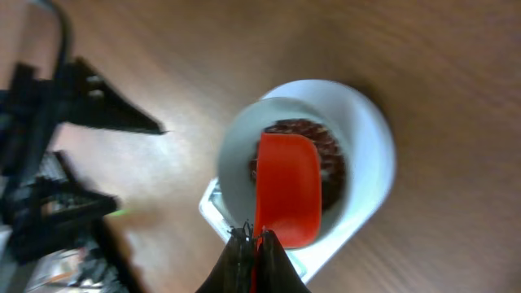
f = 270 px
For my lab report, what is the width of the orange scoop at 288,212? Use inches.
1.1in
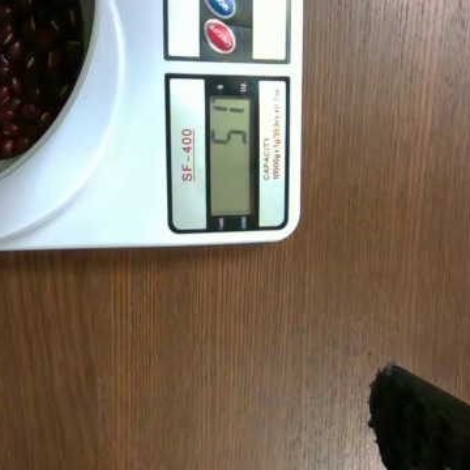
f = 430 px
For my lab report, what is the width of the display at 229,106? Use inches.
0.7in
